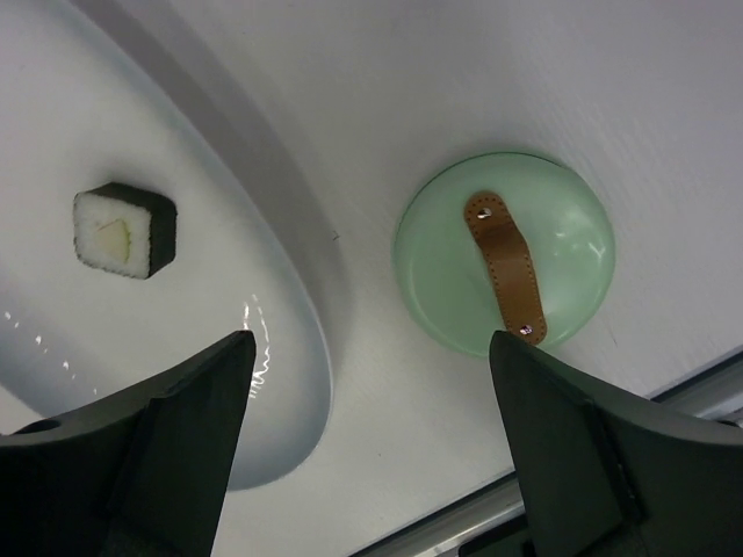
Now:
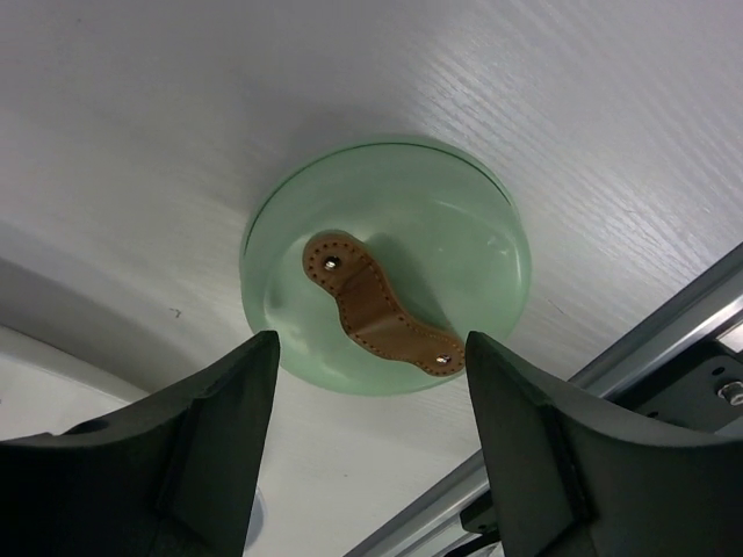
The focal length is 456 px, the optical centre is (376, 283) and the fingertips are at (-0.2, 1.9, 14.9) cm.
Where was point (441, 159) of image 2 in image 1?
[573, 178]
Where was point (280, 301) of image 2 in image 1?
[432, 235]
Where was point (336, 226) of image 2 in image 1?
[495, 189]
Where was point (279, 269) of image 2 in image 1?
[443, 208]
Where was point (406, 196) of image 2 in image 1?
[549, 187]
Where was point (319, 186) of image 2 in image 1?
[492, 163]
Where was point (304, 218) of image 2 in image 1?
[474, 180]
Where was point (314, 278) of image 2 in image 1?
[468, 221]
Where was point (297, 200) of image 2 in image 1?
[474, 167]
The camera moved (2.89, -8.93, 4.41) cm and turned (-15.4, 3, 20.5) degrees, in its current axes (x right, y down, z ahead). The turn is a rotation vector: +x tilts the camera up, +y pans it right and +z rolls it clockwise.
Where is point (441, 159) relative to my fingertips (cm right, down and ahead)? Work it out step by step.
Match in image 1: (573, 178)
Lens distortion: small
Corrected for the turn = (573, 178) rotated by (15.4, -3, -20.5) degrees = (491, -25)
Parallax in y = -25 - 159 = -184 px
Pixels from centre = -25 - 283 = -308 px
Depth = (focal length * move down - pixels from centre * move ahead) / parallax = (456 * (-8.93) - (-308) * 4.41) / (-184) = (-4072.08 - (-1358.28)) / (-184) = -2713.8 / (-184) = 14.7 cm
Right of the camera = (x - centre x) * depth / focal length = (441 - 376) * 14.7 / 456 = 2.1 cm
Down from the camera = (y - centre y) * depth / focal length = (159 - 283) * 14.7 / 456 = -4.0 cm
Offset = (right, down, depth) - fingertips = (2.1, -4.0, 14.7) - (-0.2, 1.9, 14.9) = (2.3, -5.9, -0.2) cm
Would closing now pinch that exact spot? no
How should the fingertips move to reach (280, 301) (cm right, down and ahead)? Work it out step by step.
Match in image 1: (432, 235)
Lens distortion: small
Corrected for the turn = (432, 235) rotated by (15.4, -3, -20.5) degrees = (367, 93)
Parallax in y = 93 - 301 = -208 px
Pixels from centre = 93 - 283 = -190 px
Depth = (focal length * move down - pixels from centre * move ahead) / parallax = (456 * (-8.93) - (-190) * 4.41) / (-208) = (-4072.08 - (-837.9)) / (-208) = -3234.18 / (-208) = 15.5 cm
Right of the camera = (x - centre x) * depth / focal length = (280 - 376) * 15.5 / 456 = -3.3 cm
Down from the camera = (y - centre y) * depth / focal length = (301 - 283) * 15.5 / 456 = 0.6 cm
Offset = (right, down, depth) - fingertips = (-3.3, 0.6, 15.5) - (-0.2, 1.9, 14.9) = (-3.1, -1.3, 0.6) cm
Would closing now pinch that exact spot? maybe
